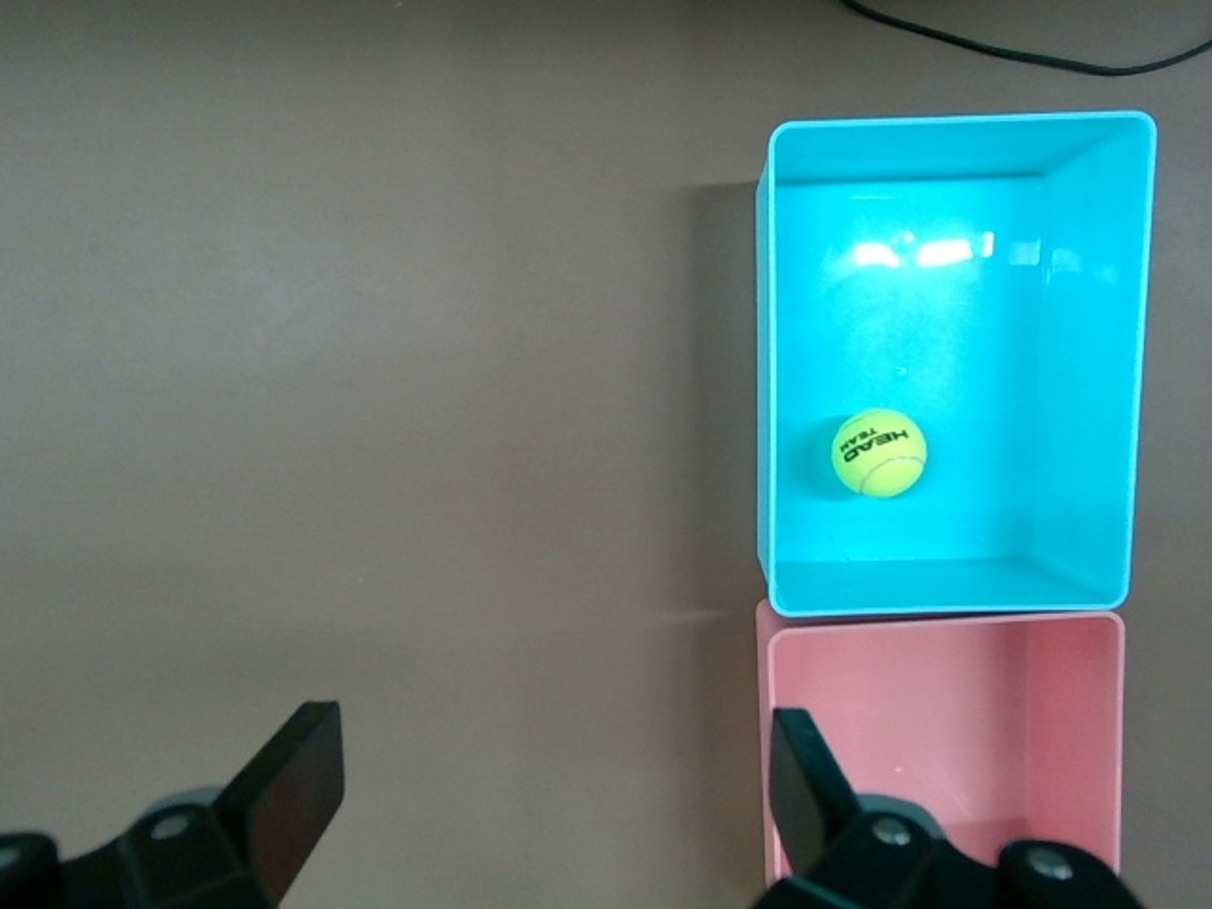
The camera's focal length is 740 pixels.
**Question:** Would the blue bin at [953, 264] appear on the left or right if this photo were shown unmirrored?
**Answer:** right

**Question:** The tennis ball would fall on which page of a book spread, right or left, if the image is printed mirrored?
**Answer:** left

